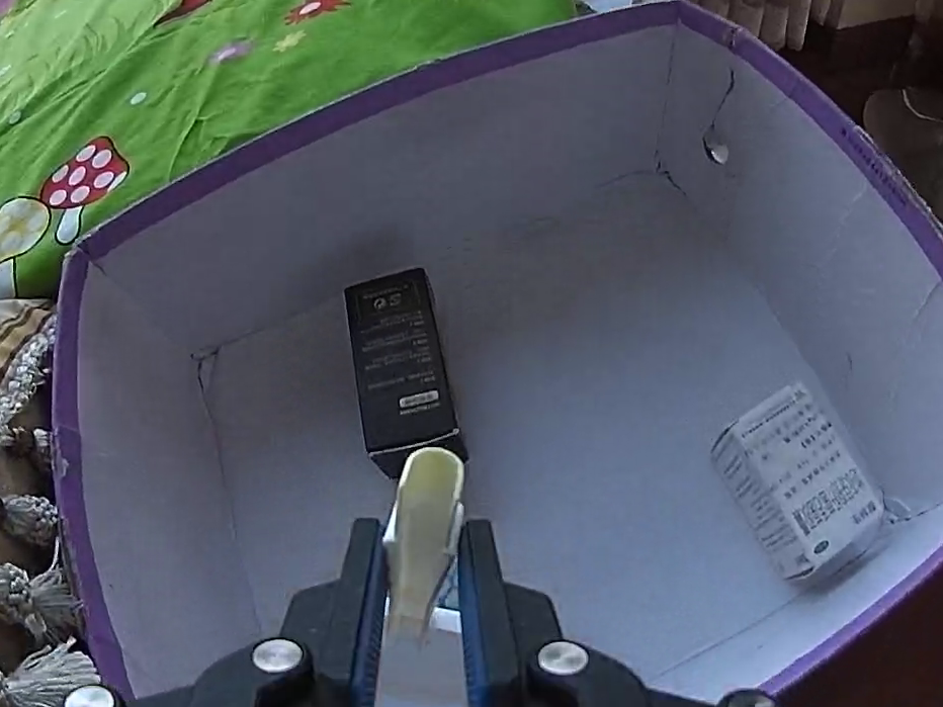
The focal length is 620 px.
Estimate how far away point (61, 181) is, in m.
0.27
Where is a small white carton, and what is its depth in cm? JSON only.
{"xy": [804, 484], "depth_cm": 20.4}
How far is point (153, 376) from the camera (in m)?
0.27
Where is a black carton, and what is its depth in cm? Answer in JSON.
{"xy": [400, 368], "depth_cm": 26.0}
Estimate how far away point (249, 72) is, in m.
0.27
